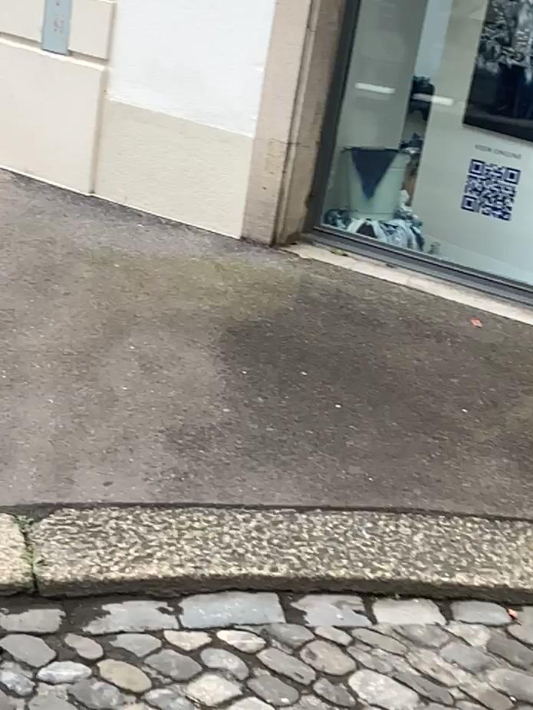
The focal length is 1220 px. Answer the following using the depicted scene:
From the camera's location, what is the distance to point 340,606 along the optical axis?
2678mm

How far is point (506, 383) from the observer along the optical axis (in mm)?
3871

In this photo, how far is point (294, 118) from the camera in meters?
4.81

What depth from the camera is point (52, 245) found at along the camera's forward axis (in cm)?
459

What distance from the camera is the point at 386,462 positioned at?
3.28 metres

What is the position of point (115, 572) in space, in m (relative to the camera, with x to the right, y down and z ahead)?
(-0.33, 0.47, 2.69)

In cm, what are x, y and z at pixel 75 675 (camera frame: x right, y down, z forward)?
(-36, 60, 231)

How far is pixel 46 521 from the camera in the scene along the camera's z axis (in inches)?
110

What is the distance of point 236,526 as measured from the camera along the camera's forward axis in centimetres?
291

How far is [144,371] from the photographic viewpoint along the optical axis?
11.9 feet

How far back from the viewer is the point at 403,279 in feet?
15.4
